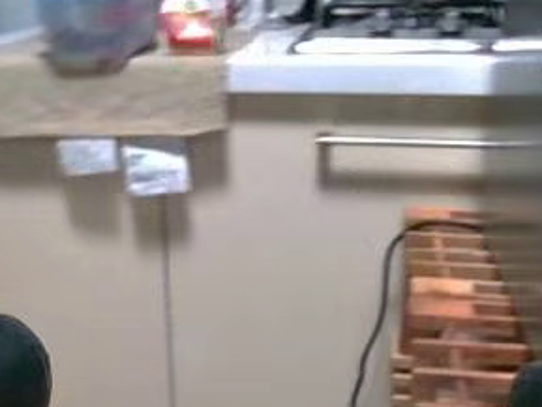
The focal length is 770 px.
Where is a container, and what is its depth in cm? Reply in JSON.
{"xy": [100, 21], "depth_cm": 82.2}
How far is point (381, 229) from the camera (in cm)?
86.7
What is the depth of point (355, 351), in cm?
93.7
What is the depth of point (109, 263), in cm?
95.6
